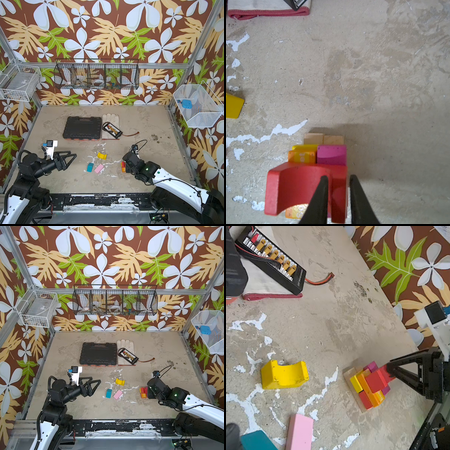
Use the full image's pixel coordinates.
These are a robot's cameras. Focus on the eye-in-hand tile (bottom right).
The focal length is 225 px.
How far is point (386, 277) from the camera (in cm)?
89.9
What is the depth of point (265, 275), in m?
0.41
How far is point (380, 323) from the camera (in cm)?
66.6
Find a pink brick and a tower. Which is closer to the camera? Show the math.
Pink brick: at (298, 442), depth: about 28.4 cm
Tower: at (370, 386), depth: about 39.8 cm
Comparison: 28.4 < 39.8
Closer: pink brick
